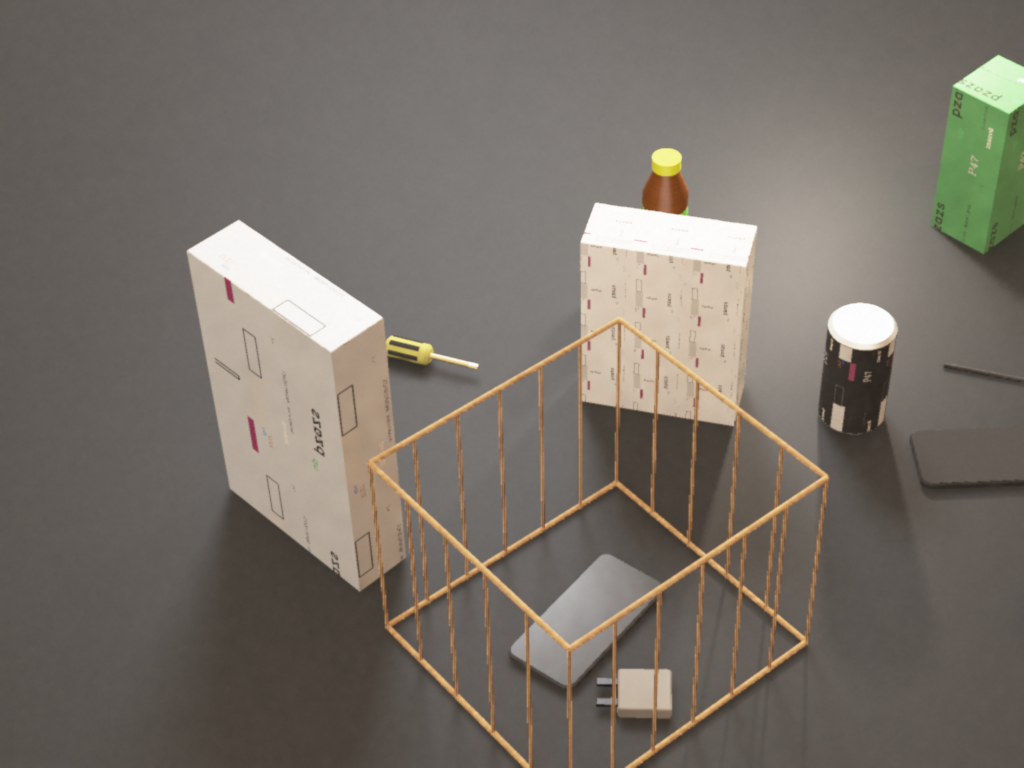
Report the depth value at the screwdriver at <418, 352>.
~2.00 meters
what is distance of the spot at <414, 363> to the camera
~2.01 meters
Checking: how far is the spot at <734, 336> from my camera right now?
~1.85 meters
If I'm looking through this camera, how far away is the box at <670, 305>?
~1.85 meters
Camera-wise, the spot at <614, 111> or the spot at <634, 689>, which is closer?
The spot at <634, 689>
